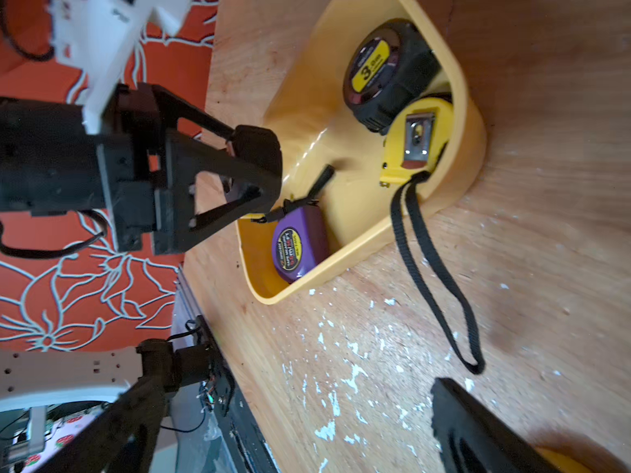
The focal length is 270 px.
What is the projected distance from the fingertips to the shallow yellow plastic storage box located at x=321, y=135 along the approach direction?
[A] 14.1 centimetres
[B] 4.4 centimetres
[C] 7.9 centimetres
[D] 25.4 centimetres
D
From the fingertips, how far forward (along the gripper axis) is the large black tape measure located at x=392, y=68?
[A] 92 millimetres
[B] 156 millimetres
B
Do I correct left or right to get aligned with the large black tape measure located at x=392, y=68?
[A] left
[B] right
B
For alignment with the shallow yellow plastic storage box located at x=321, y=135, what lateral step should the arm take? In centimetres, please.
Right by 2.0 centimetres
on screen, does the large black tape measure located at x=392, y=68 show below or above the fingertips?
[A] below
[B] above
B
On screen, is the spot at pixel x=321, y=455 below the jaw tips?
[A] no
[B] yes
B
